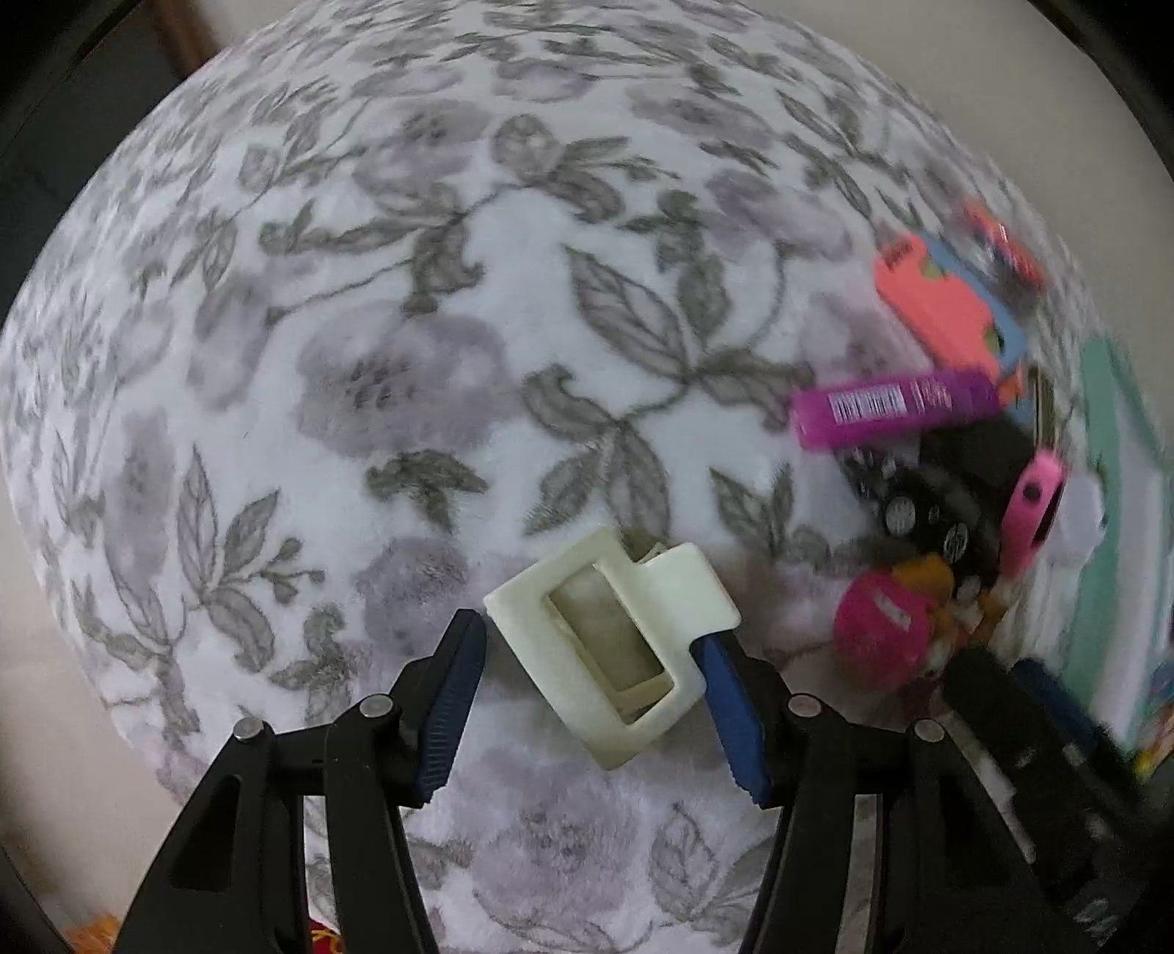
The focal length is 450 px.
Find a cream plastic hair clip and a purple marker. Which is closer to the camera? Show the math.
Cream plastic hair clip: at (617, 693), depth ≈ 9.8 cm
Purple marker: at (845, 415), depth ≈ 12.1 cm
Comparison: 9.8 < 12.1
Answer: cream plastic hair clip
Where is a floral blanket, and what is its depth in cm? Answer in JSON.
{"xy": [425, 293], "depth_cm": 13.0}
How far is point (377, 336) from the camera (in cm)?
12.7
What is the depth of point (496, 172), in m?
0.14
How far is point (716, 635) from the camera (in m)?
0.10
